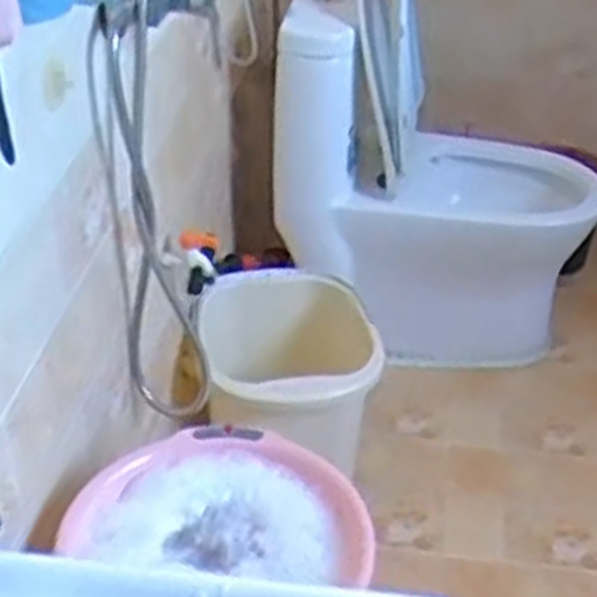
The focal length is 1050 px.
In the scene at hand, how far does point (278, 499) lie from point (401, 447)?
2.190 feet

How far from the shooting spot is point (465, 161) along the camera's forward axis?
204.1 centimetres

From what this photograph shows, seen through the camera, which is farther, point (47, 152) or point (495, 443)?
point (495, 443)

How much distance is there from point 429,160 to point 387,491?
658 millimetres

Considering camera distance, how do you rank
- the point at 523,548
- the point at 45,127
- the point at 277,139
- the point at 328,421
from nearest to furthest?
the point at 45,127 → the point at 328,421 → the point at 523,548 → the point at 277,139

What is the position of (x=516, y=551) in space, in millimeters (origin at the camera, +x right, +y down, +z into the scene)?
(365, 424, 1755)

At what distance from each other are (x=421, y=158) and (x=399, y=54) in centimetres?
20.4

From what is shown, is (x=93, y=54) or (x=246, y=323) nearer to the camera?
(x=93, y=54)

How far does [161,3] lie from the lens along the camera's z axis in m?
1.273

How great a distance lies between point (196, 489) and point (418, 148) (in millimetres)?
1059

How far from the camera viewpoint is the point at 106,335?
4.429 feet

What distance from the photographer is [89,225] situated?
1.230 m

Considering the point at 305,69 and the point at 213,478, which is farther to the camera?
the point at 305,69

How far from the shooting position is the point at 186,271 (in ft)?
5.380

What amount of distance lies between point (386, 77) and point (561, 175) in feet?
1.259

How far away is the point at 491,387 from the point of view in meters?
1.944

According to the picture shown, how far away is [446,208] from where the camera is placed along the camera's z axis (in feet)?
6.592

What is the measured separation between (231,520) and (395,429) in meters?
0.696

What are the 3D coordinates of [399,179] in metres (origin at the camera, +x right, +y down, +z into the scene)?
(0.192, -0.227, 2.003)

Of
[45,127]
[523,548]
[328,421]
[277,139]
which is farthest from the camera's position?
[277,139]

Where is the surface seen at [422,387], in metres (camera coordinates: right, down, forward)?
(0.216, 0.154, 1.823)

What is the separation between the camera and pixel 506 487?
1.776 meters

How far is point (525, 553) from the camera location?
68.99 inches
